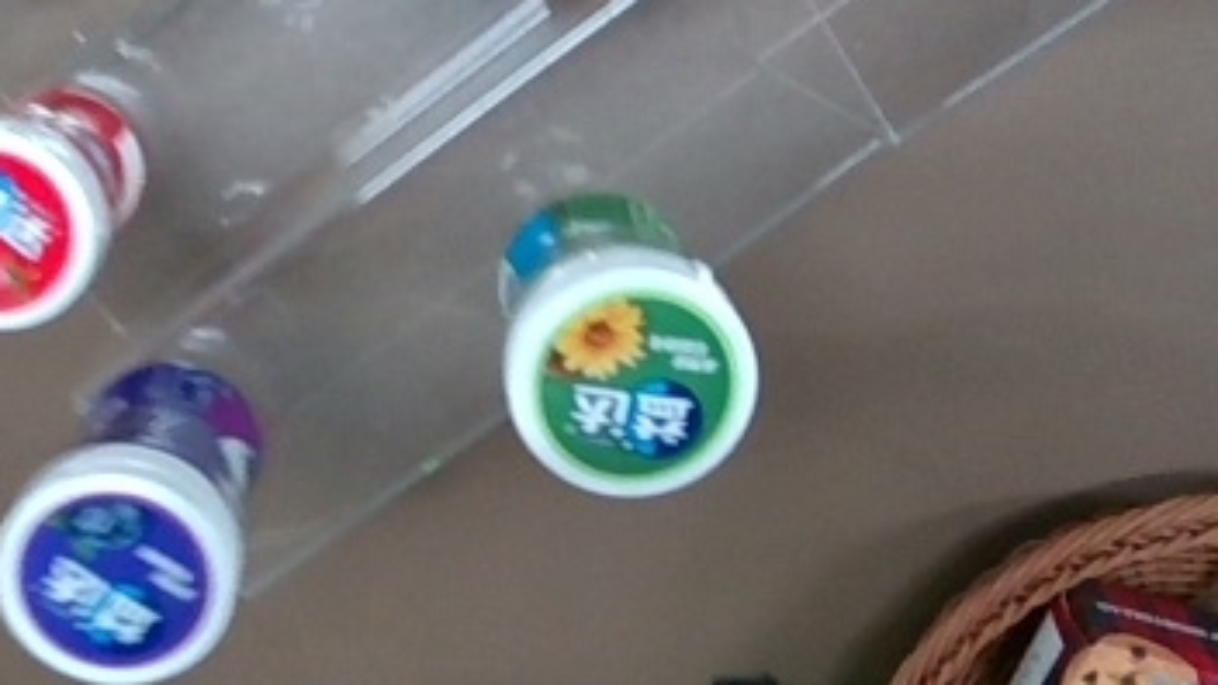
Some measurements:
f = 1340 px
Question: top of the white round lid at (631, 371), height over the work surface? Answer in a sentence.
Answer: Measured up from the work surface, the highest point of the white round lid at (631, 371) is at 0.231 meters.

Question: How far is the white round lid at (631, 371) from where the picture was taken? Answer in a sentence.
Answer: Looking through the camera, the white round lid at (631, 371) is about 0.292 meters away.

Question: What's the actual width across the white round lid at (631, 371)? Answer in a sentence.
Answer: To fit around the white round lid at (631, 371), the fingers should spread 0.055 meters.

